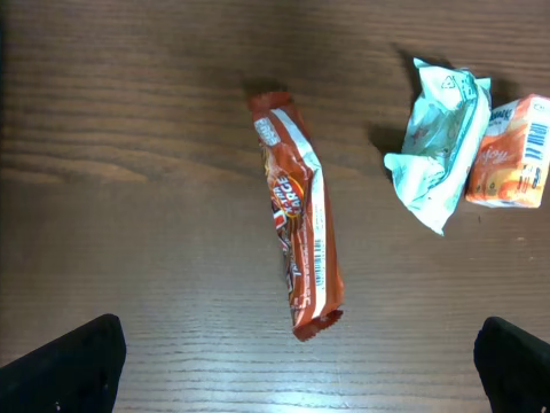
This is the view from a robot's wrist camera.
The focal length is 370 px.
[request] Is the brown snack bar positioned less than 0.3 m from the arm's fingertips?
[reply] yes
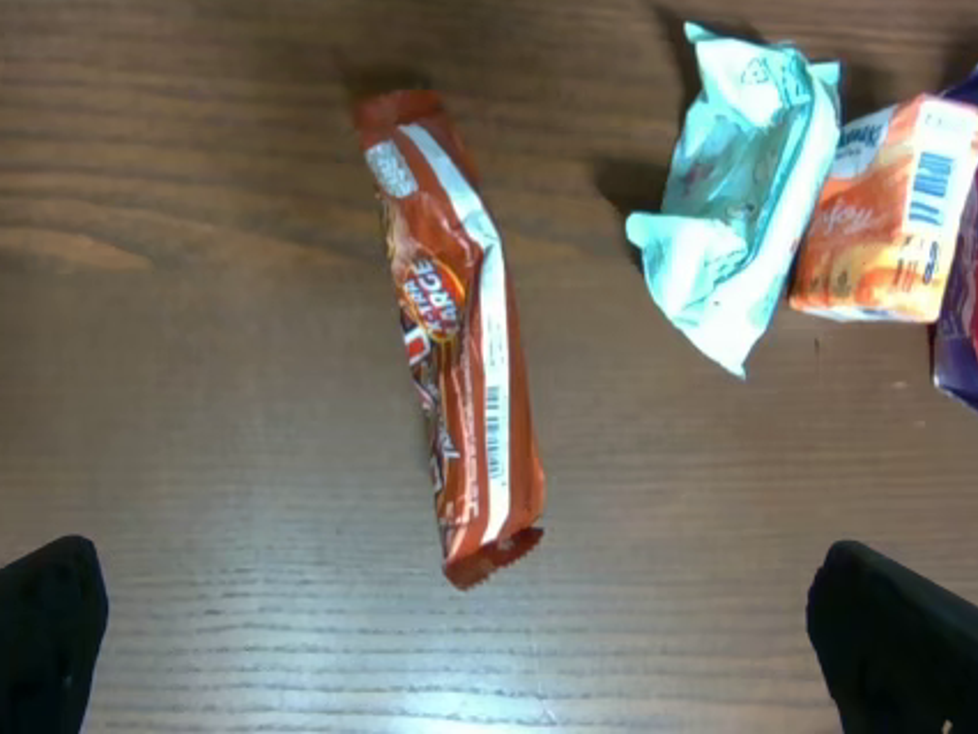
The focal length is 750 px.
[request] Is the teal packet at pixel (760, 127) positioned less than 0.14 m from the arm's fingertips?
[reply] no
